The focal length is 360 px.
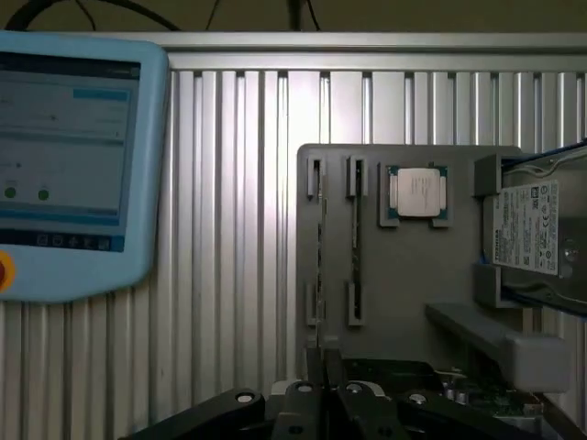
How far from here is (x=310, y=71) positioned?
1.110ft

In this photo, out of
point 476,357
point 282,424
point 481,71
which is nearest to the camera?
point 282,424

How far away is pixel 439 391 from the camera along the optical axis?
26.3 cm

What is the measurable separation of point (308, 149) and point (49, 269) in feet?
0.80

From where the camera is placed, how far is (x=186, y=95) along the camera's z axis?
0.34 metres

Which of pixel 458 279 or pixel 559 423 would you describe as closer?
pixel 559 423

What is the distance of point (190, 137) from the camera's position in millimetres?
338

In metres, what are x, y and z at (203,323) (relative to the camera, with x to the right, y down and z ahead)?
(-0.083, 0.092, 0.335)

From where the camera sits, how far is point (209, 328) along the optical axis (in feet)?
1.10

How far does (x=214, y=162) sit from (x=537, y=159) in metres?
0.26

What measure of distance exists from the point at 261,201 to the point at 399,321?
0.548 feet

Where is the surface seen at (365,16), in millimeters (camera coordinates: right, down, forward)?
(248, -707, 1219)

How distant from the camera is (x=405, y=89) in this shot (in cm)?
34.0

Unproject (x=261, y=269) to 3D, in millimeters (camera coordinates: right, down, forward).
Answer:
(-29, 43, 338)

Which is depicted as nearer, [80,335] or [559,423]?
[559,423]

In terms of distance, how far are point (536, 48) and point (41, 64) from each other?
0.45 m

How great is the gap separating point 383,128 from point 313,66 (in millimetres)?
88

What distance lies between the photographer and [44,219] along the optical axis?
0.30 metres

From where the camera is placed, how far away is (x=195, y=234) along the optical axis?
0.34m

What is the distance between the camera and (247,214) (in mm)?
337

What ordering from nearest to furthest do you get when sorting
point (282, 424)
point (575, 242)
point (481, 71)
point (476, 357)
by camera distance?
1. point (282, 424)
2. point (575, 242)
3. point (476, 357)
4. point (481, 71)

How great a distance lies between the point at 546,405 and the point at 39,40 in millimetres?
487

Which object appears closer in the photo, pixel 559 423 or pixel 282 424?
pixel 282 424
